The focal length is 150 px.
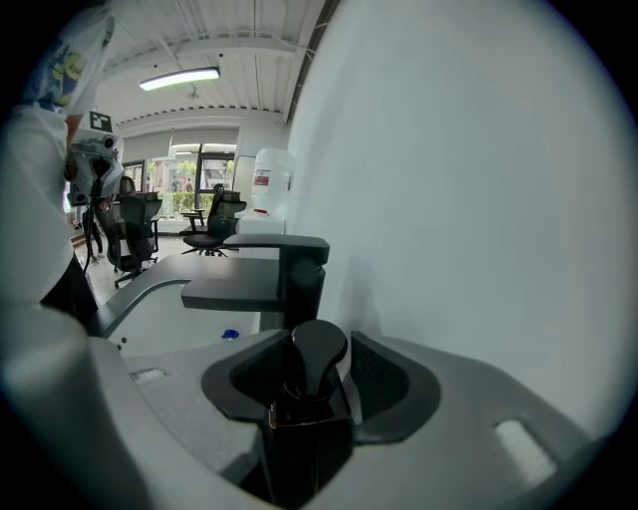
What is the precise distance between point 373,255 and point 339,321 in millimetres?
113

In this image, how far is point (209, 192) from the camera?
2881 mm

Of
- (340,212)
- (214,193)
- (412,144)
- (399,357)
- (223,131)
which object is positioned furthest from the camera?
(223,131)

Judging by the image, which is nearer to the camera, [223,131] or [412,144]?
[412,144]

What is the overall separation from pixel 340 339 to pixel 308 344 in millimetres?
24

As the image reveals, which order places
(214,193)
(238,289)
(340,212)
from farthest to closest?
(214,193) → (340,212) → (238,289)

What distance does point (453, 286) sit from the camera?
75mm

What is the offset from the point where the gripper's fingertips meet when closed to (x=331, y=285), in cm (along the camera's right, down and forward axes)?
(2.4, -0.5, 13.8)

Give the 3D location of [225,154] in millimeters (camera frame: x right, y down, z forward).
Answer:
(-2420, -2577, 3009)

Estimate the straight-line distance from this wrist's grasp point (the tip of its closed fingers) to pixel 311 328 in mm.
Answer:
3

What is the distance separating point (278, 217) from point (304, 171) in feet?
1.669

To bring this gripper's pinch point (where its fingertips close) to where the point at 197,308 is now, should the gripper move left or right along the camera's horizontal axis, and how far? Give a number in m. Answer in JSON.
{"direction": "left", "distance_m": 0.120}

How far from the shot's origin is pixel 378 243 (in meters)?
0.145

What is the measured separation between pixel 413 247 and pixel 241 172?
11.559ft

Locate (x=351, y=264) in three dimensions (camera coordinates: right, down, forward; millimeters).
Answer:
(39, 11, 190)

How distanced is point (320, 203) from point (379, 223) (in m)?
0.206

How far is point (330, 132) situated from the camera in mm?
293

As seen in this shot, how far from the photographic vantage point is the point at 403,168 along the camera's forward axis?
11.3cm

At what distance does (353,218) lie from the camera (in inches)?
7.55

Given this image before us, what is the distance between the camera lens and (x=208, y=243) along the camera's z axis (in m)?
1.604

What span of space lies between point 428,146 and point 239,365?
18.6 cm

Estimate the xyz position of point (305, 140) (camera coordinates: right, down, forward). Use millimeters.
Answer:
(-73, -545, 605)

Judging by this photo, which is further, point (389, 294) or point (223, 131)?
point (223, 131)

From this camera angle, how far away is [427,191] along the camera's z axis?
3.67 inches

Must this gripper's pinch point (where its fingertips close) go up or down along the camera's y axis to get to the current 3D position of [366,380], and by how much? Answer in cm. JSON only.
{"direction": "down", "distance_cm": 2.9}

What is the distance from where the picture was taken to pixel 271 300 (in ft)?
0.484

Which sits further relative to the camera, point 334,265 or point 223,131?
point 223,131
